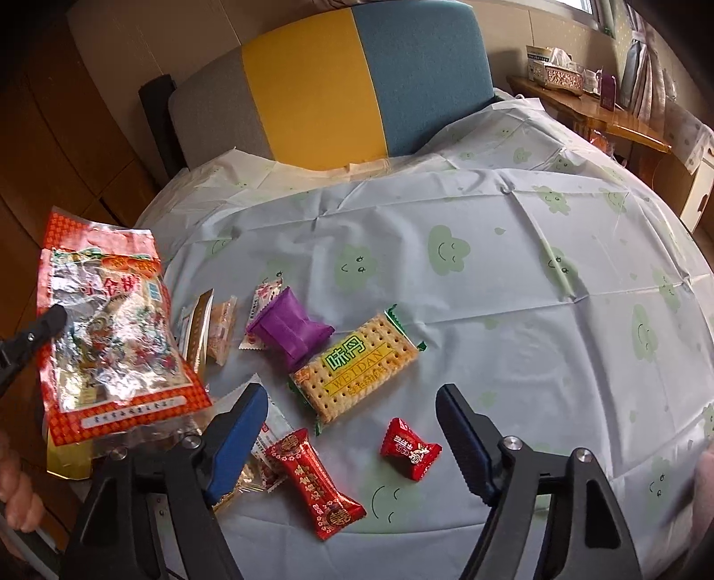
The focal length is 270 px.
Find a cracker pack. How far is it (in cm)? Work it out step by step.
Position in the image: (357, 368)
Endpoints: (308, 401), (403, 331)
Size in the image = √((403 − 308)² + (401 − 331)²) = 118 px
Actual size ≈ 9.0 cm
Distance from the camera = focal length × actual size / size in the image = 270 × 9.0 / 118 = 20.6 cm
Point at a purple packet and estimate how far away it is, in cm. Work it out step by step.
Position in the image: (290, 332)
Endpoints: (272, 351), (307, 313)
Size in the image = √((307 − 272)² + (351 − 313)²) = 52 px
Actual size ≈ 4.4 cm
Distance from the camera = focal length × actual size / size in the image = 270 × 4.4 / 52 = 22.8 cm
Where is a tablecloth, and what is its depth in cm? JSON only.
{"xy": [512, 276], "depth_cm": 22.8}
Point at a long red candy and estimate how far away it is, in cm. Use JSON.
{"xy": [319, 483], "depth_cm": 15.8}
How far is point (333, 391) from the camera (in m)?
0.197
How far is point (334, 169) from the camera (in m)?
0.788
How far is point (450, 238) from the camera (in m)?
0.272
